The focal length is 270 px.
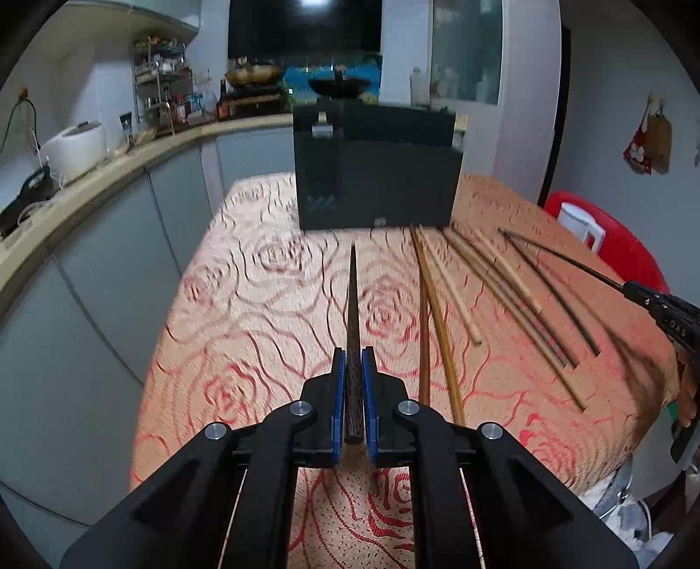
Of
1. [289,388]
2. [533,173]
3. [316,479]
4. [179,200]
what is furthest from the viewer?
[533,173]

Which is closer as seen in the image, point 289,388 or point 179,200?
point 289,388

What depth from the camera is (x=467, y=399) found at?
166 millimetres

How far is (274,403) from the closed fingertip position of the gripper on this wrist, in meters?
0.071

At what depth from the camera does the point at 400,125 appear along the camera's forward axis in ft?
0.971

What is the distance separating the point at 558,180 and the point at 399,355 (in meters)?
2.536

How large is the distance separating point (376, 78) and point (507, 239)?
1505mm

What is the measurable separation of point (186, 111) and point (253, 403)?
61.54 inches

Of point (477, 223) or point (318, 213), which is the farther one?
point (477, 223)

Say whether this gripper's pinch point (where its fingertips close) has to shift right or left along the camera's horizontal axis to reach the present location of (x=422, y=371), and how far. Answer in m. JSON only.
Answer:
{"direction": "right", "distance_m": 0.053}

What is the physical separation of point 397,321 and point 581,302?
25.0cm

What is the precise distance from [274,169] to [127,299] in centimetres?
81.4

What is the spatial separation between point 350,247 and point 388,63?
1599 mm

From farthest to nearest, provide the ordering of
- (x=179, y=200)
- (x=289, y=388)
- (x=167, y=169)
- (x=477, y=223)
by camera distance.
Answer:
(x=179, y=200) > (x=167, y=169) > (x=477, y=223) > (x=289, y=388)

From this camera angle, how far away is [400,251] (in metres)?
0.308

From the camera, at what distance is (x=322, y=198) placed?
31.2 centimetres

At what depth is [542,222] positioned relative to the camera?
0.418m

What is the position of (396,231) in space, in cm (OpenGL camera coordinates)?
(6.1, 7.7, -34.4)

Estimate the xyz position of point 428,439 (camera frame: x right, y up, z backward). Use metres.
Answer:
(0.021, -0.038, -0.060)

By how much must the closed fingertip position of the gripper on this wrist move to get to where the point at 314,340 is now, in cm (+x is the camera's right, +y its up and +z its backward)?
(-2.7, -0.4, -7.6)

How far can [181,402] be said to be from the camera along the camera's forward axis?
6.10 inches

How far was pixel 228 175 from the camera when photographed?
104.9 centimetres

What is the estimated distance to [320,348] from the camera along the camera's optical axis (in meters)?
0.201

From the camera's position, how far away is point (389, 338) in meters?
0.209

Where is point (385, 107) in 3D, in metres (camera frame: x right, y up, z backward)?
(0.045, 0.228, -0.279)

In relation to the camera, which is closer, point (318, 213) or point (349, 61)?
point (318, 213)

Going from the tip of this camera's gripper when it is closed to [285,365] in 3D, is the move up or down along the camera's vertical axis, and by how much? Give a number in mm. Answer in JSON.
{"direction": "down", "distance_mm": 20}
